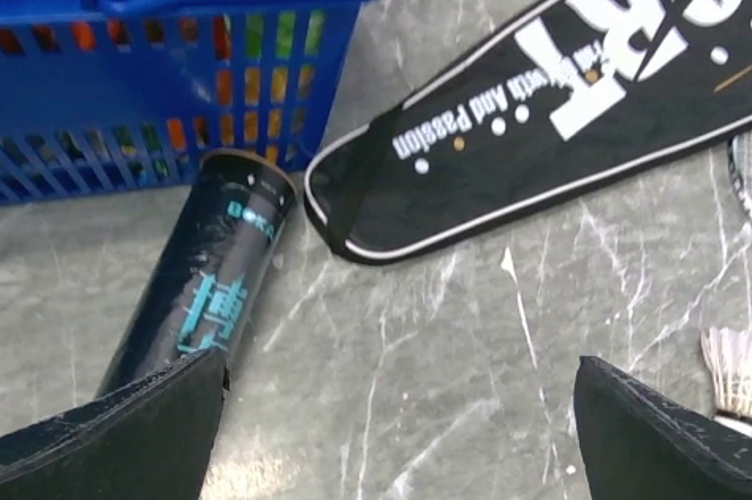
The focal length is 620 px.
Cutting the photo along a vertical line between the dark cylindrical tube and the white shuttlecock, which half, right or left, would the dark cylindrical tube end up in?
Left.
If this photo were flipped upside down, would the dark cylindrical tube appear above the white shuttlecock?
No.
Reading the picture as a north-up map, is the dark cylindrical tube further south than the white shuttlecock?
No.
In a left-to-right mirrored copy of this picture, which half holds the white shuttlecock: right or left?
Left.
